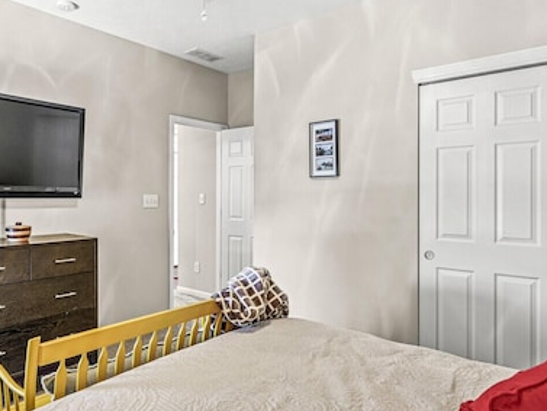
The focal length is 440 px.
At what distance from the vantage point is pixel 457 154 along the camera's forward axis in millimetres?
2829

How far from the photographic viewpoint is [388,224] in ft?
10.2

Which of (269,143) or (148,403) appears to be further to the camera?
(269,143)

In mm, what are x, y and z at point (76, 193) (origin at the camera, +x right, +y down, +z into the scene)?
(-1531, -90, 3301)

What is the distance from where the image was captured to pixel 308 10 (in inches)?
131

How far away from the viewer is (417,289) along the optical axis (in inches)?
118

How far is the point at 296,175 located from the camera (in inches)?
142

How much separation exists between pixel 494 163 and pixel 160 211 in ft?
9.08

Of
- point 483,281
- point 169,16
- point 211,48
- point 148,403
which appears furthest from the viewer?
point 211,48

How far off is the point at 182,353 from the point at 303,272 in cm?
187

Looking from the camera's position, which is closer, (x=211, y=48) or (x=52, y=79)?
(x=52, y=79)

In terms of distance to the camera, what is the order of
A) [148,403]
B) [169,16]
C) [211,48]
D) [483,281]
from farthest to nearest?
[211,48] → [169,16] → [483,281] → [148,403]

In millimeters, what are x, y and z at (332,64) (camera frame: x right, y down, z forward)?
(433, -1057, 3374)

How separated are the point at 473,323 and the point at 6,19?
3.65 meters

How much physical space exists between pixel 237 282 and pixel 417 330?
141cm

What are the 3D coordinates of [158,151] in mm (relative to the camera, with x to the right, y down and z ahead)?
(-1087, -506, 4085)

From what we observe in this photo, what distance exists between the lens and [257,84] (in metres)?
3.81

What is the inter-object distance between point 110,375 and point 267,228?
7.32 ft

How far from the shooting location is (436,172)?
2913mm

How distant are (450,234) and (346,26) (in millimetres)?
1643

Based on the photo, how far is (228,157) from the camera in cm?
486

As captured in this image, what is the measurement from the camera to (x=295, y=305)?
359 cm
